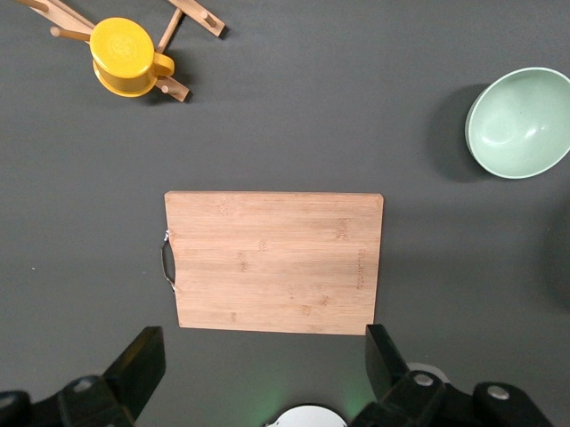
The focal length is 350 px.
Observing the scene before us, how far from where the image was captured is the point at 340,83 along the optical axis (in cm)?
47.4

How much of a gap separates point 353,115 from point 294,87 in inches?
3.58

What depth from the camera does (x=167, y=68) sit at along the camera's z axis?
1.404ft

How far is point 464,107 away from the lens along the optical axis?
0.471 m

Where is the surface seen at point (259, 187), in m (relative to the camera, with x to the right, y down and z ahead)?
(-0.042, -0.045, 0.523)

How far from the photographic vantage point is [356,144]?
495mm

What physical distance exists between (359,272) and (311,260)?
7.8 centimetres

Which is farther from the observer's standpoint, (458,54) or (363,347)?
(363,347)

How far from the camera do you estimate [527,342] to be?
56.4 centimetres

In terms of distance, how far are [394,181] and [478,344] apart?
31.8cm

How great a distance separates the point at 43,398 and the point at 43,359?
0.298ft

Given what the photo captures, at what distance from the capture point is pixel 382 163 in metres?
0.500

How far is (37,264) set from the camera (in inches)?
23.19

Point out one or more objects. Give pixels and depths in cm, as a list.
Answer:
- cutting board (274,261): 54.6 cm
- green bowl (521,123): 46.3 cm
- yellow cup (127,58): 38.7 cm

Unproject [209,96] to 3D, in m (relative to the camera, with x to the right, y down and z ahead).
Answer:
(-0.111, -0.173, 0.491)

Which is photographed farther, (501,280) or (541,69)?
(501,280)

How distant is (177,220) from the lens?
0.538 meters

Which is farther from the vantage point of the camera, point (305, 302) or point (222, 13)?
point (305, 302)
